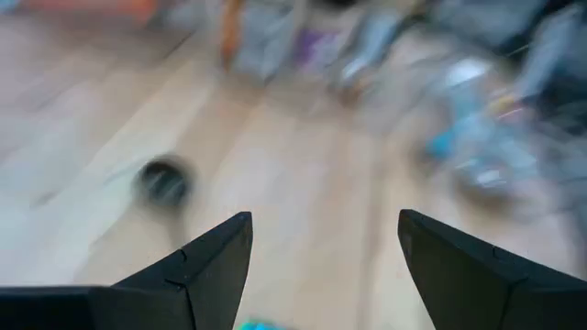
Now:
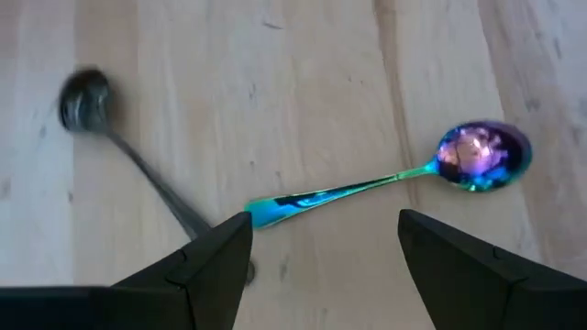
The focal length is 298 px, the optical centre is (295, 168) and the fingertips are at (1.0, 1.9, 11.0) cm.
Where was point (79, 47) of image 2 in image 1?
[185, 140]
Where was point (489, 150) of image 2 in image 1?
out of view
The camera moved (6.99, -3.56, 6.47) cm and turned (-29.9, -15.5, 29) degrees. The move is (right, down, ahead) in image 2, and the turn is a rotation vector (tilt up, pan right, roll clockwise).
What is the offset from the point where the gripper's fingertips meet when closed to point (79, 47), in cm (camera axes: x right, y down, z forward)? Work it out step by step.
In image 1: (185, 140)
Lens distortion: small
Corrected for the turn = (185, 140) rotated by (29.9, 15.5, -29) degrees = (218, 20)
Disparity in x = 218 - 79 = 139 px
Pixels from centre = 218 - 295 = -77 px
Depth = (focal length * move right - pixels from centre * move ahead) / disparity = (298 * 6.99 - (-77) * 6.47) / 139 = (2083.02 - (-498.19)) / 139 = 2581.21 / 139 = 18.6 cm
Right of the camera ~ -13.7 cm
Down from the camera ~ -7.7 cm
From the fingertips = (right, down, depth) - fingertips = (-13.7, -7.7, 18.6) - (1.0, 1.9, 11.0) = (-14.7, -9.6, 7.6) cm
Between the fingers? no
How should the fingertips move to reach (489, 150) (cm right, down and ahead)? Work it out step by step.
In image 1: out of view, so can't triangulate
Depth ~ 12.1 cm
Right of the camera = (x - centre x) * depth / focal length = (489 - 295) * 12.1 / 298 = 7.9 cm
Down from the camera = (y - centre y) * depth / focal length = (150 - 168) * 12.1 / 298 = -0.7 cm
From the fingertips = (right, down, depth) - fingertips = (7.9, -0.7, 12.1) - (1.0, 1.9, 11.0) = (6.9, -2.6, 1.1) cm
Between the fingers? no
